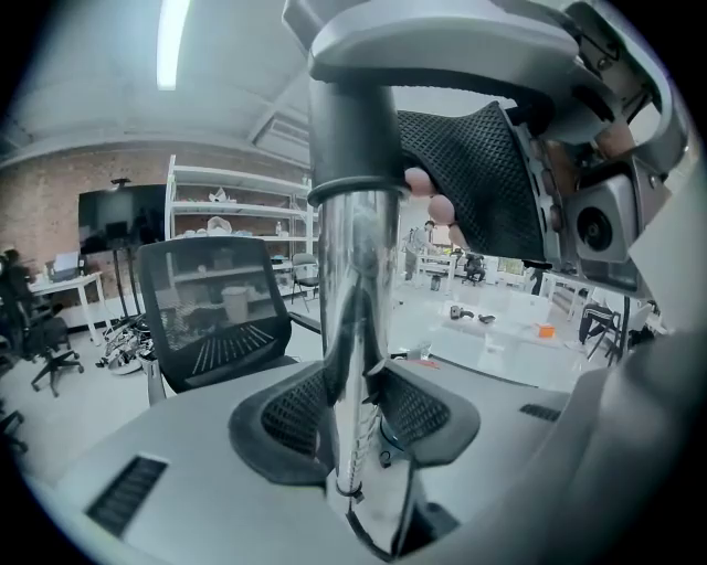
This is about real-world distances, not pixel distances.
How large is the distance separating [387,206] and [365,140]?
4.3cm

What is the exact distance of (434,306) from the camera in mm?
2956

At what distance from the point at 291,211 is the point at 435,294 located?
3536 mm

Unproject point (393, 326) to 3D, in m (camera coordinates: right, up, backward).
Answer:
(0.555, -0.616, -2.140)

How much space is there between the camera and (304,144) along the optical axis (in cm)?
236.0

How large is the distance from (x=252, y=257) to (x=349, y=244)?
682 millimetres

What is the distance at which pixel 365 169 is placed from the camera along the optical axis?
3.25 inches

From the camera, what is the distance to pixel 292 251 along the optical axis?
10.610 feet

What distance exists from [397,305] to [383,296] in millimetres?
2973

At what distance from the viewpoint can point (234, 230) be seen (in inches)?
94.86

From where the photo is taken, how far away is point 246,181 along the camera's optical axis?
6.732 feet

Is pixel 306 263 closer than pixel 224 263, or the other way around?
pixel 224 263

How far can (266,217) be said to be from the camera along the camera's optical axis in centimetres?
280.2

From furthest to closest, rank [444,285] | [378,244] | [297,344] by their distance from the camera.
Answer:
[444,285] → [297,344] → [378,244]

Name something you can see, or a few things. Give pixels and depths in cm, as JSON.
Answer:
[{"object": "single chrome vacuum wand", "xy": [357, 319], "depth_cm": 9.1}]

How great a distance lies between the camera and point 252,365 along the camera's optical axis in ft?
1.901

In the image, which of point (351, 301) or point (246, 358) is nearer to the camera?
point (351, 301)

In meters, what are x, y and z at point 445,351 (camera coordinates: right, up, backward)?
(1.000, -0.767, -1.573)
